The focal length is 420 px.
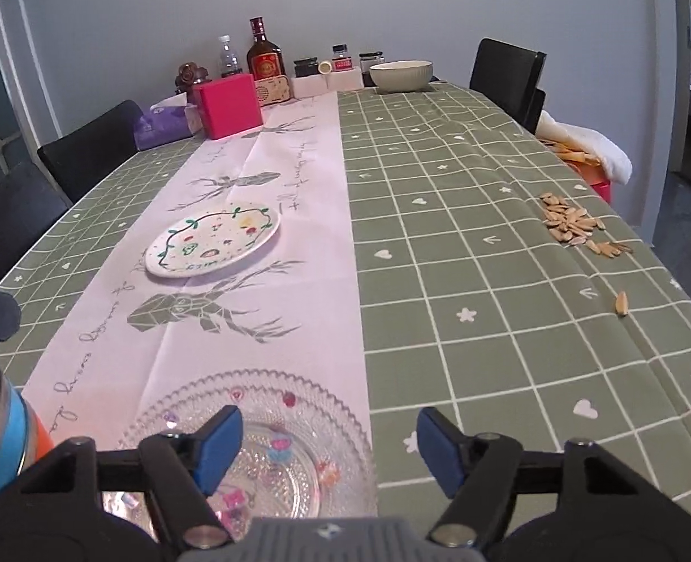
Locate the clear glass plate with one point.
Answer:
(270,431)

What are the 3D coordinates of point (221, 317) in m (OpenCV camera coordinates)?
(-0.097, 0.028, 0.322)

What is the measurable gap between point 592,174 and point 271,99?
0.855 m

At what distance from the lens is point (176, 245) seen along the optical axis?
0.434m

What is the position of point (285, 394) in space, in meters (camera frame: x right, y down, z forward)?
(-0.037, 0.069, 0.251)

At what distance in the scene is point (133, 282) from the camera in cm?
39.1

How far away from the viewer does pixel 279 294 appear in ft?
1.101

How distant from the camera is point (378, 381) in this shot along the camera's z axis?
250 millimetres

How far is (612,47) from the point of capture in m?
1.002

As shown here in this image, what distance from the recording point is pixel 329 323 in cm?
29.9

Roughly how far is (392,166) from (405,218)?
15.3 centimetres

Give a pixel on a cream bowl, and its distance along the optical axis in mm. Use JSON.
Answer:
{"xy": [401, 74], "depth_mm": 867}

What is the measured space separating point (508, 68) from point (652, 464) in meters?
0.770

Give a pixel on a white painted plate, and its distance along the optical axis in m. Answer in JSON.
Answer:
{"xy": [214, 241], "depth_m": 0.422}

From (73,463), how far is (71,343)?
31.9 cm

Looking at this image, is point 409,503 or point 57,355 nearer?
point 409,503

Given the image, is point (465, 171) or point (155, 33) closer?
point (465, 171)

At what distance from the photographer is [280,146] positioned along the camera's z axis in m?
0.675

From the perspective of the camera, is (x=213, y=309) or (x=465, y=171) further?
(x=465, y=171)

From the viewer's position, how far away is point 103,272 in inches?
16.84
